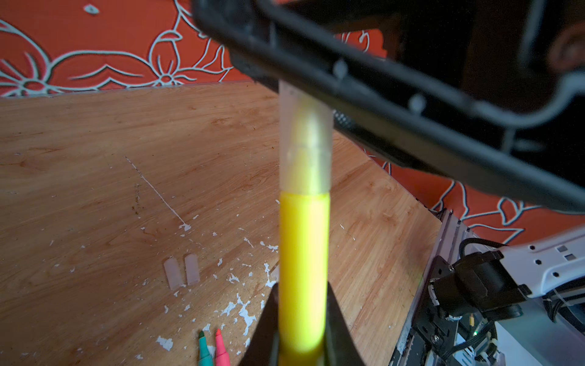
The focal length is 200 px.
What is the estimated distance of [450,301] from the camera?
37.5cm

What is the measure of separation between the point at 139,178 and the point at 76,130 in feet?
0.481

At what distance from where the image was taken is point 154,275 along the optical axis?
0.277 meters

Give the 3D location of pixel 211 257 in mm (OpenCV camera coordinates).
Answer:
(-132, 118, 316)

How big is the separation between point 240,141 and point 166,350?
377mm

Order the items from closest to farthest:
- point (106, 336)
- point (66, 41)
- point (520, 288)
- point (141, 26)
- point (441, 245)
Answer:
point (106, 336) → point (520, 288) → point (66, 41) → point (141, 26) → point (441, 245)

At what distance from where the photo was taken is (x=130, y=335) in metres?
0.234

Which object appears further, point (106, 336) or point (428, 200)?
point (428, 200)

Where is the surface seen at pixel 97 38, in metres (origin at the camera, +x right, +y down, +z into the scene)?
(-0.404, -0.258, 0.412)

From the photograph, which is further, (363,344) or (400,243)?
(400,243)

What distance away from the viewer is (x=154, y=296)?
264 mm

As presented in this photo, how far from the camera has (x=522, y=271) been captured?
292 mm

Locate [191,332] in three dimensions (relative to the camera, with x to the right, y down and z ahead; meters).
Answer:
(-0.132, 0.182, 0.255)

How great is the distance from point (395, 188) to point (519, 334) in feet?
1.226

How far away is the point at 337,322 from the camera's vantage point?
70 mm

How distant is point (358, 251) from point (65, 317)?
426mm

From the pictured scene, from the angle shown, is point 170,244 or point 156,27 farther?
point 156,27

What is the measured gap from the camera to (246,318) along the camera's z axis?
0.930 ft

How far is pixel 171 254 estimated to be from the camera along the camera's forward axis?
299 mm

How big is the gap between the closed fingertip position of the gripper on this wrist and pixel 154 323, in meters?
0.258

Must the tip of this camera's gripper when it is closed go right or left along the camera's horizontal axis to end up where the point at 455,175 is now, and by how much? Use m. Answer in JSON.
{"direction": "right", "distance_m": 0.036}

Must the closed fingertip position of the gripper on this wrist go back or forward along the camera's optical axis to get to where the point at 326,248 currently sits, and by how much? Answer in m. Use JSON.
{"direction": "back", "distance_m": 0.036}

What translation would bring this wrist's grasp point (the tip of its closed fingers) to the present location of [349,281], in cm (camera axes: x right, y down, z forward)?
(9.5, 12.8, 27.8)

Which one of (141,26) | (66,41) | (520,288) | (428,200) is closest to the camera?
(520,288)

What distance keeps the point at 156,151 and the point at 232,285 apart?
0.923 feet

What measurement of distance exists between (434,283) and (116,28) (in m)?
0.809

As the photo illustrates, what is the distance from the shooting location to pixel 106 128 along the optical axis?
1.282ft
